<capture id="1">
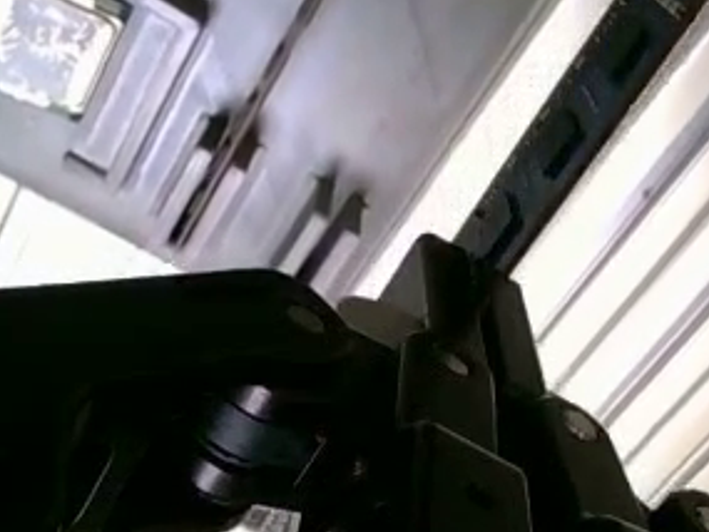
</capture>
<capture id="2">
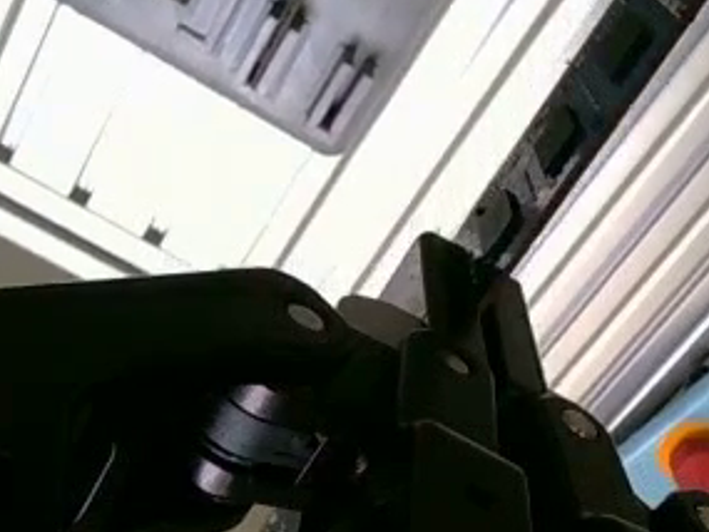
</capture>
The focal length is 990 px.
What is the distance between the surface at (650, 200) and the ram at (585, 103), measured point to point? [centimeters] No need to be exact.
33 centimetres

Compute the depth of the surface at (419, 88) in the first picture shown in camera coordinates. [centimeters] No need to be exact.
28 centimetres

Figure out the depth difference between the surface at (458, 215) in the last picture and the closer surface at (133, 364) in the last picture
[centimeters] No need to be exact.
39 centimetres

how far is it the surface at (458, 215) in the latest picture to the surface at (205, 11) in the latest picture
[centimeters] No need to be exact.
15 centimetres

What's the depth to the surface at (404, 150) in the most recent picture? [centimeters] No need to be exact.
46 centimetres

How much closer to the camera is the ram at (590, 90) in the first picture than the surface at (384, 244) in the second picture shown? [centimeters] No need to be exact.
34 centimetres

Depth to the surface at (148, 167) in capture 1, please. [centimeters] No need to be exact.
29 centimetres

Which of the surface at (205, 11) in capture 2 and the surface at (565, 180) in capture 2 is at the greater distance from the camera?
the surface at (205, 11) in capture 2

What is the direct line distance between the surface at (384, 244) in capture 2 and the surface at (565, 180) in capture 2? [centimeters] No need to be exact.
33 centimetres

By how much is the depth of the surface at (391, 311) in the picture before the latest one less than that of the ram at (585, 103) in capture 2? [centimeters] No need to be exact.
2 centimetres

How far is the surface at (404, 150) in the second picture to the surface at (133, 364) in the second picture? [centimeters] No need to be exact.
38 centimetres

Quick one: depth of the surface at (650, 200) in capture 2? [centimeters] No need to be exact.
47 centimetres

